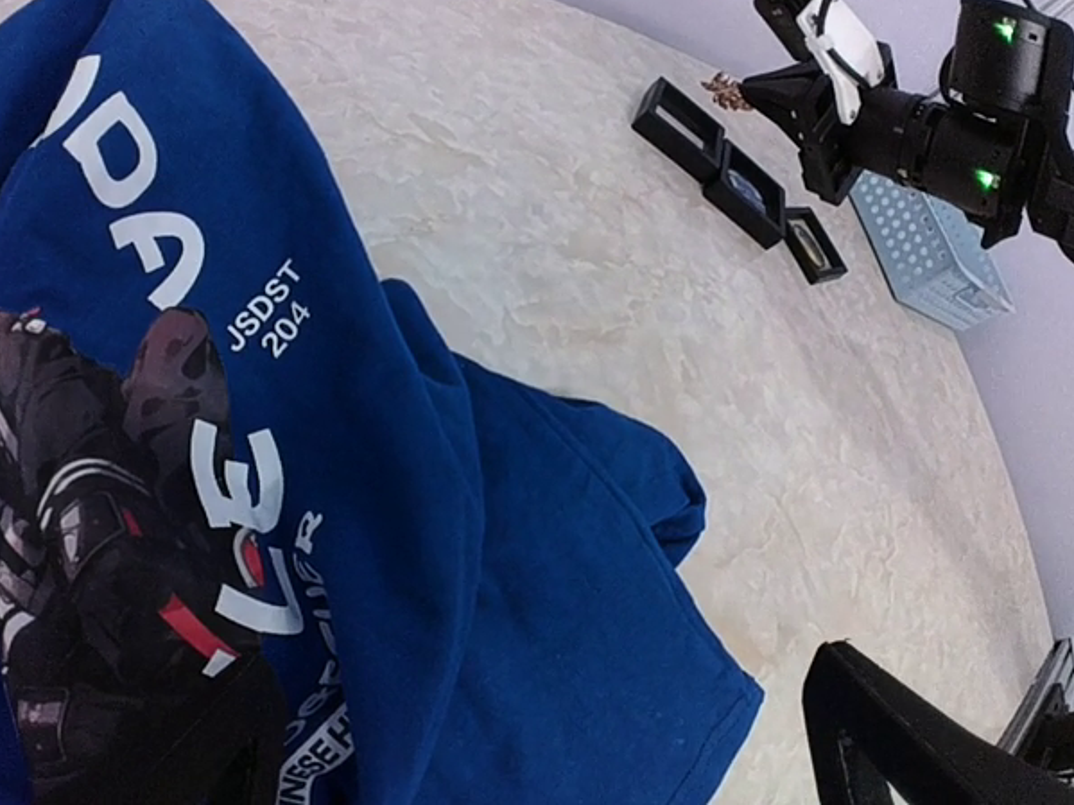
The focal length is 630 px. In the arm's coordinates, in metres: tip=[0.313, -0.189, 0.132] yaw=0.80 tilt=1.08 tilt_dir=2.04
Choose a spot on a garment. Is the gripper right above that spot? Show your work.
Garment: pixel (239, 456)
Spot straight below the gripper: (417, 699)
Gap right in the picture ≈ -0.049 m
Gap up in the picture ≈ 0.060 m
Picture right, in the arm's axes = (cos(yaw), sin(yaw)) = (cos(0.80), sin(0.80)) = (0.697, 0.717)
Picture up, in the arm's axes = (-sin(yaw), cos(yaw)) = (-0.717, 0.697)
Move = gap right * picture right + gap up * picture up = -0.049 * (0.697, 0.717) + 0.060 * (-0.717, 0.697) = (-0.077, 0.007) m
Target = tip + move = (0.313, -0.189) + (-0.077, 0.007) = (0.236, -0.182) m
Distance to move = sqrt((-0.077)^2 + 0.007^2) = 0.077 m
Lined up (within 0.02 m)? 0.077 >= 0.02, so no
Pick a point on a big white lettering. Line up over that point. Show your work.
Big white lettering: pixel (115, 194)
Spot straight below the gripper: (417, 699)
Gap right in the picture ≈ -0.101 m
Gap up in the picture ≈ 0.105 m
Picture right, in the arm's axes = (cos(yaw), sin(yaw)) = (cos(0.80), sin(0.80)) = (0.697, 0.717)
Picture up, in the arm's axes = (-sin(yaw), cos(yaw)) = (-0.717, 0.697)
Move = gap right * picture right + gap up * picture up = -0.101 * (0.697, 0.717) + 0.105 * (-0.717, 0.697) = (-0.146, 0.001) m
Target = tip + move = (0.313, -0.189) + (-0.146, 0.001) = (0.167, -0.188) m
Distance to move = sqrt((-0.146)^2 + 0.001^2) = 0.146 m
Lined up to begin with (within 0.02 m)? 0.146 >= 0.02, so no
